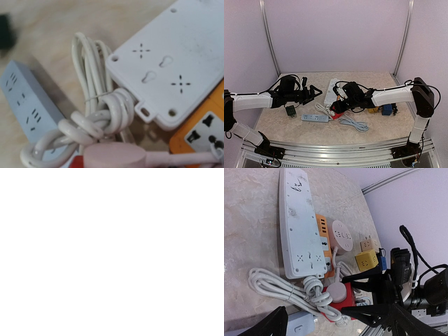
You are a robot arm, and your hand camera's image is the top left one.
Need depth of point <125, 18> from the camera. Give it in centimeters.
23.2 cm

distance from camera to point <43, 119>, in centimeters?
18.3 cm

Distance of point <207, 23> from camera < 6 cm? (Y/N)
N

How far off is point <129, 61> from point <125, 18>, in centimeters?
11.2 cm

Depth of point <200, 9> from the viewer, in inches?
5.8 in

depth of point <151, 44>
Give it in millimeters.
145 mm

